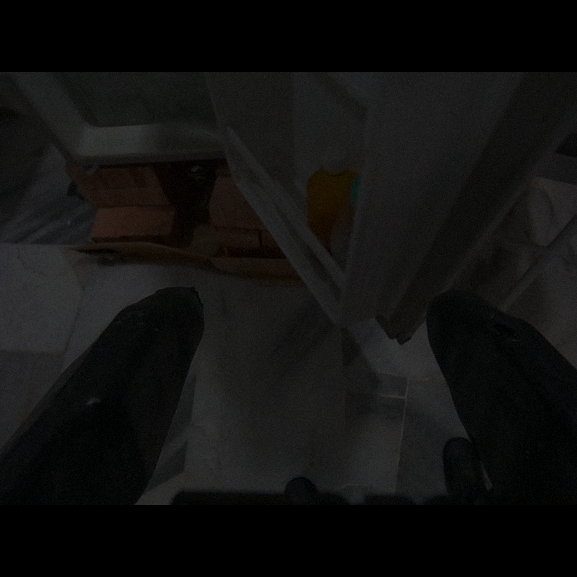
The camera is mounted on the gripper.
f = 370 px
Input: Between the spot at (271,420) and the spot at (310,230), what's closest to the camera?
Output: spot at (310,230)
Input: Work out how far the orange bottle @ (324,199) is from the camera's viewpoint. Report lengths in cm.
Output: 40.7
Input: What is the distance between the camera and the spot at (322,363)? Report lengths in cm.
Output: 73.6
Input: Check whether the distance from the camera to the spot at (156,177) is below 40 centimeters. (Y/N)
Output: N
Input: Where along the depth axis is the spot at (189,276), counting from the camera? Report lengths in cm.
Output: 84.6
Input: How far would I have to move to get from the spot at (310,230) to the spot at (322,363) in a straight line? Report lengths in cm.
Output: 39.4
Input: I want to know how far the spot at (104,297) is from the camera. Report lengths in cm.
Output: 83.8
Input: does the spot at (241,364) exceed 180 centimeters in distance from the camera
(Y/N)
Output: N
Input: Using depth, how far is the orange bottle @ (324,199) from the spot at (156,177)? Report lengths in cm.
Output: 52.2
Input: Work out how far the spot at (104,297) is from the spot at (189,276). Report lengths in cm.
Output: 20.0
